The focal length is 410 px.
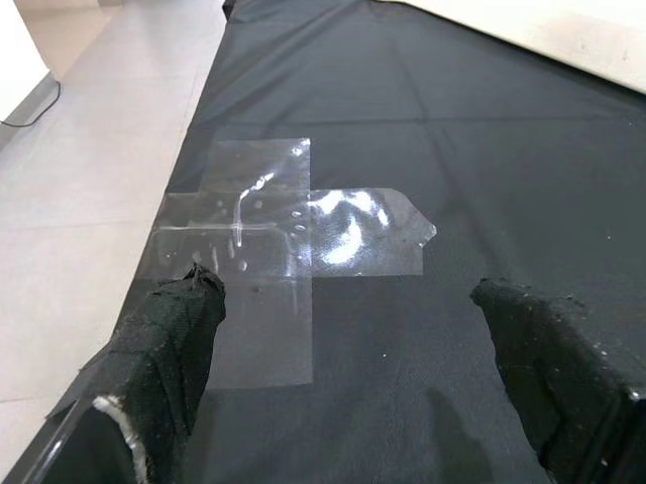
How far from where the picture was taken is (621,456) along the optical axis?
0.06 metres

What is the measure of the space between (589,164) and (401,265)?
0.14m

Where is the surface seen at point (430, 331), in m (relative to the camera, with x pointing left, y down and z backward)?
(-0.043, 0.036, -0.168)

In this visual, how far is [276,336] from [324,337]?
20 millimetres

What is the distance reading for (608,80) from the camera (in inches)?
12.05

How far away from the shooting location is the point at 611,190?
226 millimetres

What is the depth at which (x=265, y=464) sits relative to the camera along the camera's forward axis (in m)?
0.14

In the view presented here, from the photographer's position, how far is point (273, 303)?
177 mm

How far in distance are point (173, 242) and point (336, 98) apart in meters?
0.17

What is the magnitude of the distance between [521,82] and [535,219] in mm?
154

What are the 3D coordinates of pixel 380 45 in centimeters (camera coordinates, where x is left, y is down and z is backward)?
(-4.7, -17.2, -35.8)

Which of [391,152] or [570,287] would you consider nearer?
[570,287]

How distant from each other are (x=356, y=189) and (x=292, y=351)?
10.2cm

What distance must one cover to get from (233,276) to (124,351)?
12.1 centimetres

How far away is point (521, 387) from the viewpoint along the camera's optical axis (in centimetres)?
8.3

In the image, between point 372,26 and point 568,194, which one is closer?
point 568,194

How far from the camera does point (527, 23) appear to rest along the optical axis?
13.02 inches

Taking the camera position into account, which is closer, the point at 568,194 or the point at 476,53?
the point at 568,194

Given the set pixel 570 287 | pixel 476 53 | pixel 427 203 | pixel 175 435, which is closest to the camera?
pixel 175 435

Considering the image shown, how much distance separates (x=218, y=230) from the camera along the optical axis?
205 millimetres

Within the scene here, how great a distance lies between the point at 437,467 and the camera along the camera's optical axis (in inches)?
5.27

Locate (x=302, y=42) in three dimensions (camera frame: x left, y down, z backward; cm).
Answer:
(2.1, -17.6, -36.0)

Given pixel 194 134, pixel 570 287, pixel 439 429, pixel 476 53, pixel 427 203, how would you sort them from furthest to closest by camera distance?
pixel 476 53
pixel 194 134
pixel 427 203
pixel 570 287
pixel 439 429
